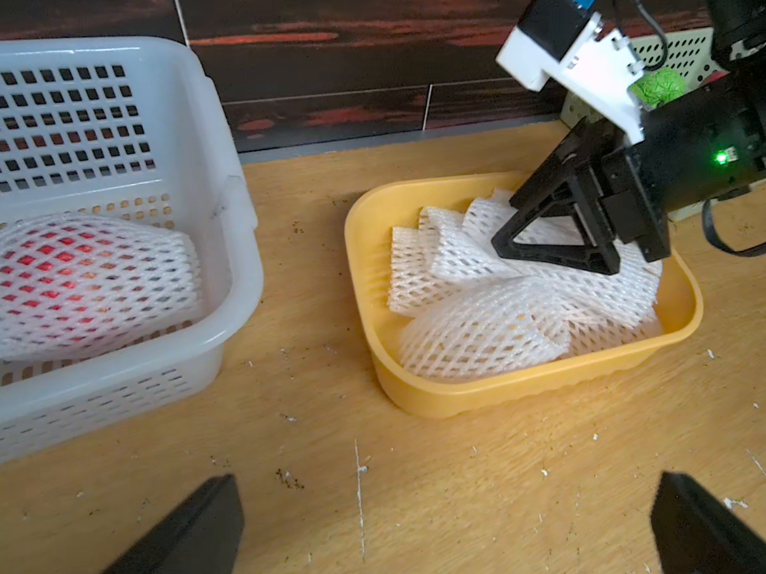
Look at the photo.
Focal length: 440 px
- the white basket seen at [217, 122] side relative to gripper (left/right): Left
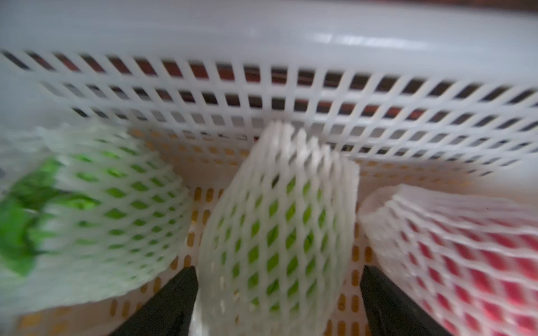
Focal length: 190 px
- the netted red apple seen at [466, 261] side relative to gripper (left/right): Right
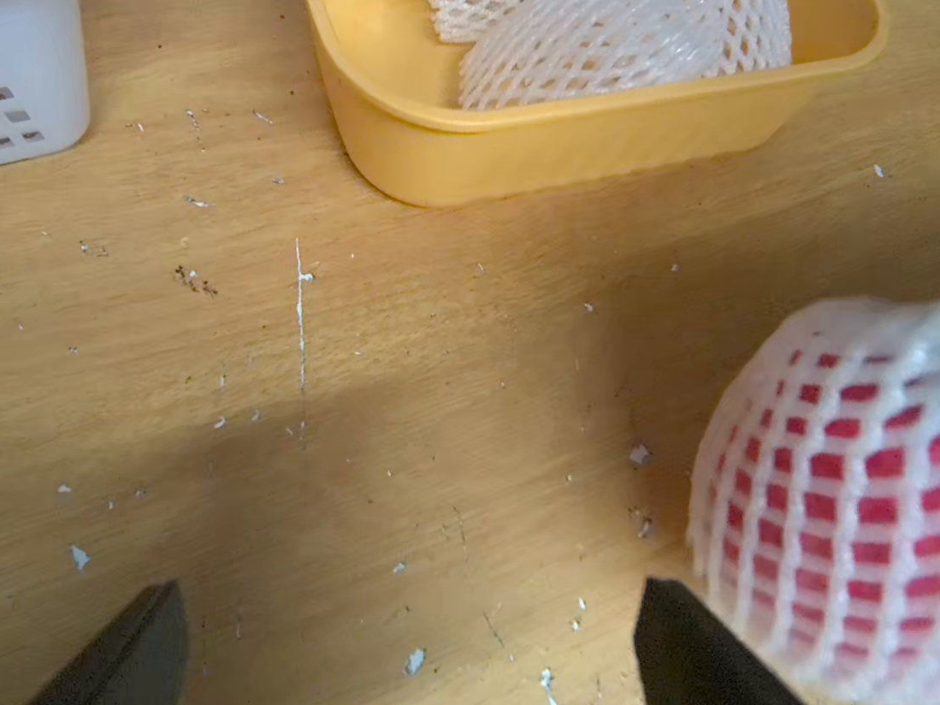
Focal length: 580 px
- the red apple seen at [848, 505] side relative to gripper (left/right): Right
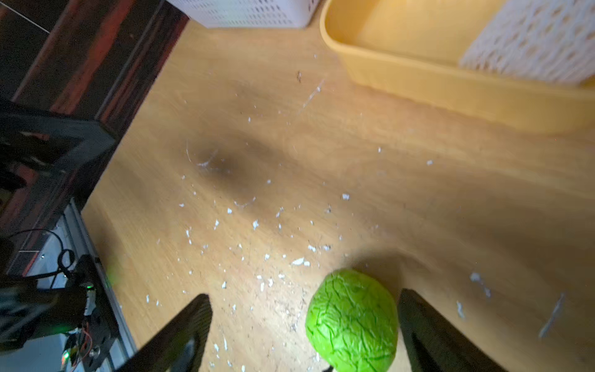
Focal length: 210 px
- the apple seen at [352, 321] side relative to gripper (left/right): Right
